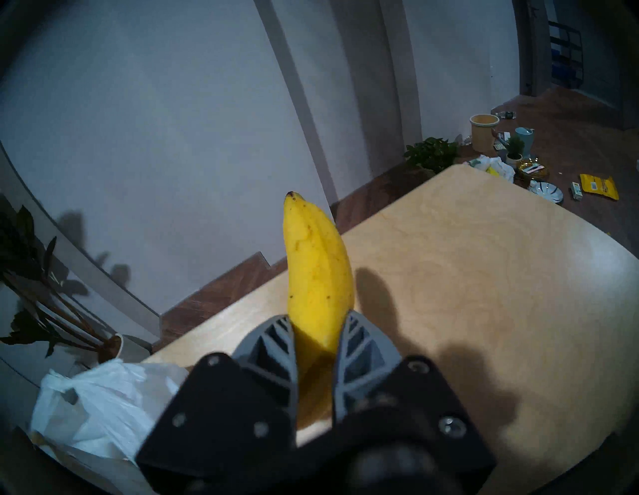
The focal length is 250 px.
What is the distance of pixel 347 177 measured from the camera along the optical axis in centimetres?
166.1

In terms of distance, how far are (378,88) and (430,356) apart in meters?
1.676

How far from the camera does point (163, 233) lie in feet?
4.170

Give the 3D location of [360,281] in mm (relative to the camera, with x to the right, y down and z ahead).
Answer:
(52, 40, 283)

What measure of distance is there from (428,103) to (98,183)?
1.906m

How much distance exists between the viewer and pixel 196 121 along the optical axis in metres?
0.960

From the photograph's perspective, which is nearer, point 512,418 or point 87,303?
point 512,418

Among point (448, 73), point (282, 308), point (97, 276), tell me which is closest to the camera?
point (282, 308)

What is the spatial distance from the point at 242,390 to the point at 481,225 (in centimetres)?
32.0

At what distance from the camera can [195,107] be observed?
0.921m

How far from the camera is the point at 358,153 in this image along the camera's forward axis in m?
1.606

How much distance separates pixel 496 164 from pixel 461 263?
116.4 centimetres

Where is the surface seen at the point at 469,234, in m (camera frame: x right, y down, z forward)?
(0.185, -0.017, 0.279)

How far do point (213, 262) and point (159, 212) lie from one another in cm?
44.0

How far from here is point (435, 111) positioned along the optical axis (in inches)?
58.80

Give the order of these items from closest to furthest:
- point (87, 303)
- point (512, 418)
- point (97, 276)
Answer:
1. point (512, 418)
2. point (87, 303)
3. point (97, 276)

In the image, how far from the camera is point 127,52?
783 millimetres

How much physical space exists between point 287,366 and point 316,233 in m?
0.064

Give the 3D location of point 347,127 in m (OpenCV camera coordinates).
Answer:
(0.197, -0.755, 1.474)

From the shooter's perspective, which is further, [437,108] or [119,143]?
[437,108]

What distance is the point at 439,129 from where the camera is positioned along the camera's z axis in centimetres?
158.3

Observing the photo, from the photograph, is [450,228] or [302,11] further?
[302,11]

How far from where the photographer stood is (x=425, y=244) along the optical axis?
0.951ft
